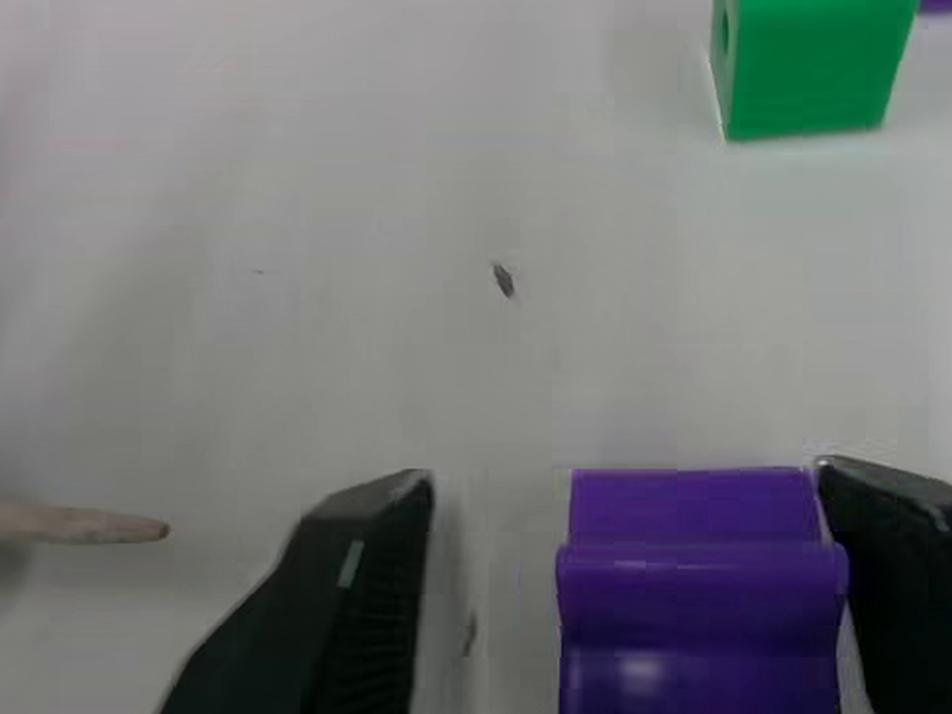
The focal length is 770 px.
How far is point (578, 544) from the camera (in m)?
0.08
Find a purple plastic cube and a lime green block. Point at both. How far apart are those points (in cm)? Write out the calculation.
Purple plastic cube: pixel (701, 579), depth ≈ 7.9 cm
Lime green block: pixel (807, 36), depth ≈ 13.0 cm
Difference across the image ≈ 8.8 cm
Depth difference = 13.0 - 7.9 = 5.1 cm
Total distance = √(difference across the image² + depth difference²) = √(8.8² + 5.1²) = 10.2 cm
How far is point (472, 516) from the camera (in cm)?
11.7
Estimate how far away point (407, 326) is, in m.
0.14
